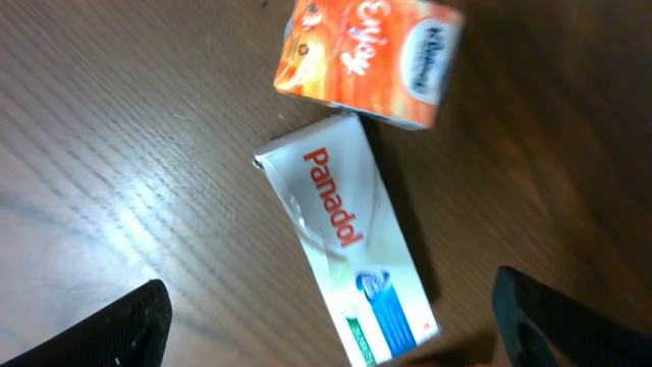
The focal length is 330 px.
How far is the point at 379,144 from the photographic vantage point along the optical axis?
17.4 centimetres

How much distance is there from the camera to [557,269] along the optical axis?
197 millimetres

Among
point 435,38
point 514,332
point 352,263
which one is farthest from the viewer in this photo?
point 352,263

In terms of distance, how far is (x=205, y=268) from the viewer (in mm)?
179

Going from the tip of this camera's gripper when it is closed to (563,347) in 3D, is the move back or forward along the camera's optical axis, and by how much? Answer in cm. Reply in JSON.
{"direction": "back", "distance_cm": 2.7}

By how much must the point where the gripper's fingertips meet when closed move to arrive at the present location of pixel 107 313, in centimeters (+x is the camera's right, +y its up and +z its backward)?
(-4.7, 0.6, 2.3)

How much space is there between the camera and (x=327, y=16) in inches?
5.13

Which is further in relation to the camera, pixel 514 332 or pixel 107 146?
pixel 107 146

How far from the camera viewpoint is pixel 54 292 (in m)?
0.17

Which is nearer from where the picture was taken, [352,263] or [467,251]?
[352,263]

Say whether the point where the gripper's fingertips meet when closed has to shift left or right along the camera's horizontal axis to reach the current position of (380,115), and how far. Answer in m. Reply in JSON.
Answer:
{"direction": "right", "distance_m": 0.024}

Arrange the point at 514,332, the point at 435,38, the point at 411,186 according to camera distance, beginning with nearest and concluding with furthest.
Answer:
1. the point at 514,332
2. the point at 435,38
3. the point at 411,186

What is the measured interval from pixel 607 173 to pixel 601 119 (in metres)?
0.03

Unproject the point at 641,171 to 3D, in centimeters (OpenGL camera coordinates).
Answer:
(18.4, 0.6, -18.9)

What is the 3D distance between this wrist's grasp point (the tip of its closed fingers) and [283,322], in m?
0.11

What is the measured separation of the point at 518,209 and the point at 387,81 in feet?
0.38

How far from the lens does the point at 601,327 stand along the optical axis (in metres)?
0.06

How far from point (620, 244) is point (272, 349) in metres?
0.22

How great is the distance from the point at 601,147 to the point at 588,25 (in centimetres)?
6.6

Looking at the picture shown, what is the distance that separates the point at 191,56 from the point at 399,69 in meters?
0.10

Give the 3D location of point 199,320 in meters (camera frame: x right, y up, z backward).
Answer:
(-0.069, -0.078, -0.184)

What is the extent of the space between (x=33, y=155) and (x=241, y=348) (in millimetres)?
148

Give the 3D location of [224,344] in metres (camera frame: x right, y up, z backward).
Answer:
(-0.056, -0.093, -0.188)

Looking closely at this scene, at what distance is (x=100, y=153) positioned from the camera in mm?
163

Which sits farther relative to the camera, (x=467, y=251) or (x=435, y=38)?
(x=467, y=251)

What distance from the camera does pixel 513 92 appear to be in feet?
0.57

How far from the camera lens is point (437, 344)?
20.1cm
